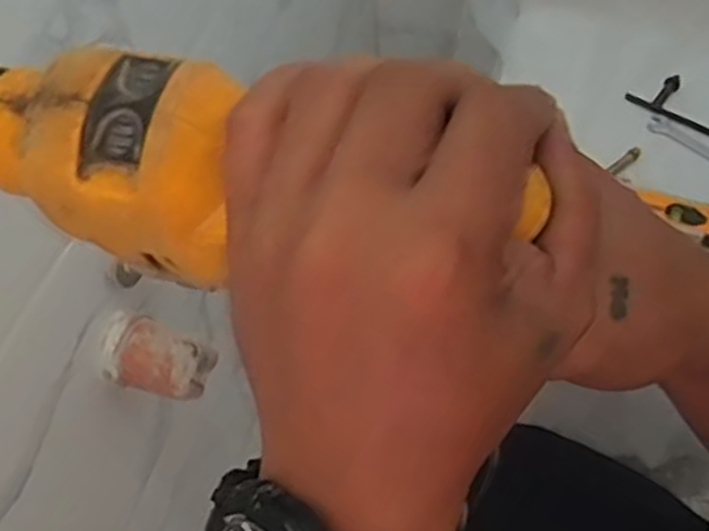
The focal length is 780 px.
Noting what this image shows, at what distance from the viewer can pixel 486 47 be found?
847mm

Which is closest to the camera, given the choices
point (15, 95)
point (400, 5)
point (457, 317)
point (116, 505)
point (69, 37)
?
point (457, 317)

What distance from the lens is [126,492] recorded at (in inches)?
29.73

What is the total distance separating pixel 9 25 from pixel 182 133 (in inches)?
11.85

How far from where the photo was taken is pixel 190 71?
0.226m

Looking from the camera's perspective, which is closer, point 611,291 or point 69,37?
point 611,291

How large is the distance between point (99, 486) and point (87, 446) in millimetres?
44

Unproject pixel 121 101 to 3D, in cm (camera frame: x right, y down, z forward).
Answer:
(-6.7, -4.7, 22.6)

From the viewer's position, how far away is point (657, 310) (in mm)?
253

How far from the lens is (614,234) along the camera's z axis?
249 millimetres

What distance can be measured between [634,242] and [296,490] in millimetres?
133

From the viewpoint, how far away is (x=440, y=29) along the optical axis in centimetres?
124.2

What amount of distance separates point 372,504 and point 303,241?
73mm

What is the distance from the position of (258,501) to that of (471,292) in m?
0.085

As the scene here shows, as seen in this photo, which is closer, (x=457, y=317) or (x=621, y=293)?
(x=457, y=317)

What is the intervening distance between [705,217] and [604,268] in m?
0.516

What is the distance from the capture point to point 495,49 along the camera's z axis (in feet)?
2.786

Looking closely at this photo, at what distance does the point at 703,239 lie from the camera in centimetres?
70.2

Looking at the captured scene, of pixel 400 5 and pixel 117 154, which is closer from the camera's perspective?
pixel 117 154

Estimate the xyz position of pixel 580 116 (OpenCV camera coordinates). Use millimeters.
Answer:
(240, -158, 824)

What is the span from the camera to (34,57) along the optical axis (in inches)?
18.90

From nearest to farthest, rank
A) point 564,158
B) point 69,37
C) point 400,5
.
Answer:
point 564,158 < point 69,37 < point 400,5

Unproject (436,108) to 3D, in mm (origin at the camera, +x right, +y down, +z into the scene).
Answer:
(20, -39, 194)
